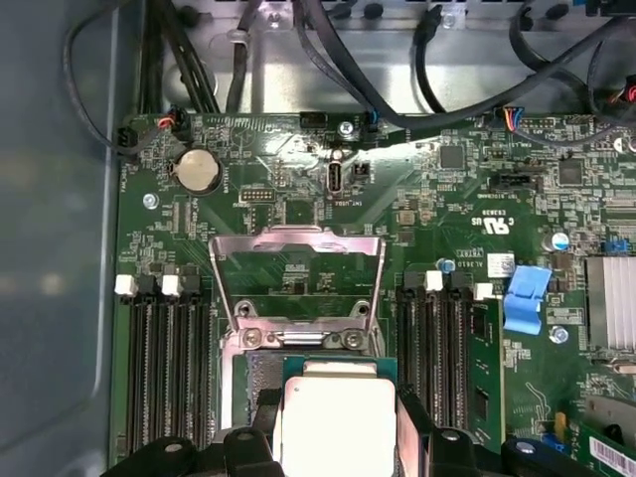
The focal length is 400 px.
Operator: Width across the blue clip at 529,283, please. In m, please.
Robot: Approximately 0.016 metres.
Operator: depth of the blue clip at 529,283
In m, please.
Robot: 0.181 metres.
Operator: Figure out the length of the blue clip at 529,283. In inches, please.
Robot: I'd say 1.2 inches.
